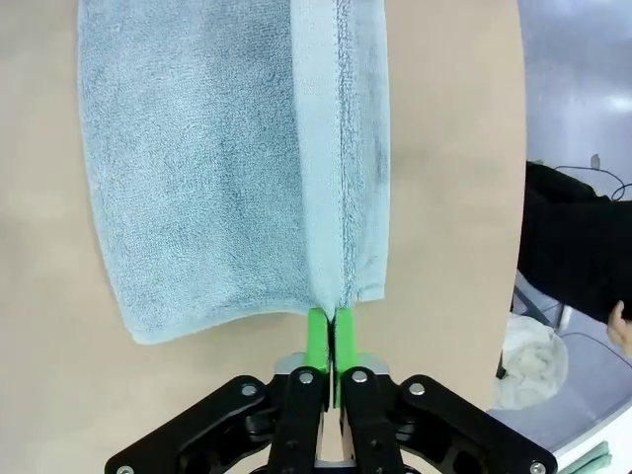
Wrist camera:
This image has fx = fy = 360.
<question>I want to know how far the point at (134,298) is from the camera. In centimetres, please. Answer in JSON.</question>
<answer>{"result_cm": 19}</answer>
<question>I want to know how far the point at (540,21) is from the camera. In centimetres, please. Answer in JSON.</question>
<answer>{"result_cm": 104}</answer>
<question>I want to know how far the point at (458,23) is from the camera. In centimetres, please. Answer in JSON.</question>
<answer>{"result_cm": 18}</answer>
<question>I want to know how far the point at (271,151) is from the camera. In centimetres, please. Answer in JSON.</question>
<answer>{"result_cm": 18}</answer>
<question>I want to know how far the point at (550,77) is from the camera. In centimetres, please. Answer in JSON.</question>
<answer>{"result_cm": 112}</answer>
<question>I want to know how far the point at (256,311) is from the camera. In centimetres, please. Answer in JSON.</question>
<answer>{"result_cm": 21}</answer>
